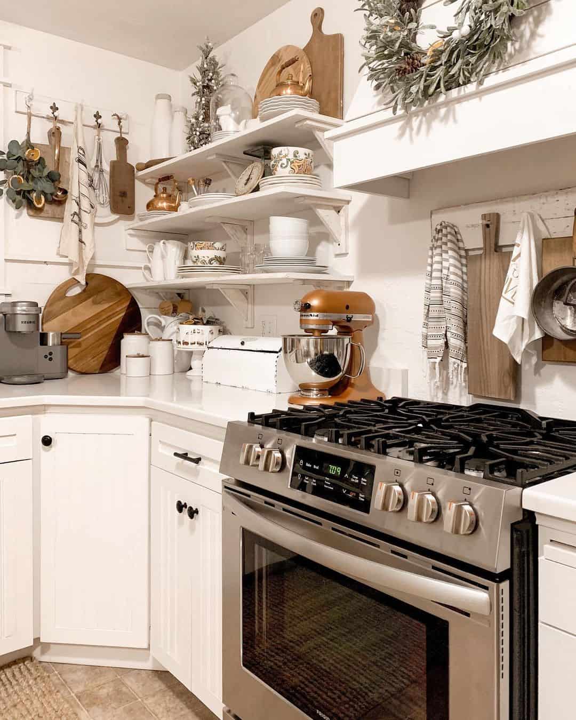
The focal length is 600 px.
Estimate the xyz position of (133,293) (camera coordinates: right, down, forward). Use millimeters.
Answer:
(-763, -327, 2961)

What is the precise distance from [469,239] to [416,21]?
1.85 feet

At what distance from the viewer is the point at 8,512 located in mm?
2010

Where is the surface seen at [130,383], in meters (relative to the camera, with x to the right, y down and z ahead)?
(-0.62, 0.09, 2.37)

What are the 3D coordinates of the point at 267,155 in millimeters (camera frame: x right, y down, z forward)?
(-78, -782, 2299)

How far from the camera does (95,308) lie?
2.81 m

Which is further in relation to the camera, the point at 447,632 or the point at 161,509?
the point at 161,509

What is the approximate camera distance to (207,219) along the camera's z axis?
8.16 ft

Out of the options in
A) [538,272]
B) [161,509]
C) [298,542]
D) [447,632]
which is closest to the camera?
[447,632]

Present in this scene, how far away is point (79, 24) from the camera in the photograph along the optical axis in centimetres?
262

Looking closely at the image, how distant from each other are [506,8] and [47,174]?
211cm

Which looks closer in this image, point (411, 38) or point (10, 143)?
point (411, 38)

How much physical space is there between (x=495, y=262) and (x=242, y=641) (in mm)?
1156

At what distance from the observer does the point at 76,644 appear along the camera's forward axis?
2104mm

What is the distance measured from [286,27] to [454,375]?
159cm

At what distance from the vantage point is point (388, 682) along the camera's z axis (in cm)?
112

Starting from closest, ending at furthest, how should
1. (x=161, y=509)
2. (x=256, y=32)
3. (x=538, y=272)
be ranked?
(x=538, y=272), (x=161, y=509), (x=256, y=32)

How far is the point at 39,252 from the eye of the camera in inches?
107

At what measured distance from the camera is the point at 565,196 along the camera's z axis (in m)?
1.47

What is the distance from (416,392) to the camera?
74.0 inches

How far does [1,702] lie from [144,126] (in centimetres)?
252

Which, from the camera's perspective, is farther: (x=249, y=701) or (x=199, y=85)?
(x=199, y=85)

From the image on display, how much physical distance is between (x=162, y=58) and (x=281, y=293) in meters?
1.44
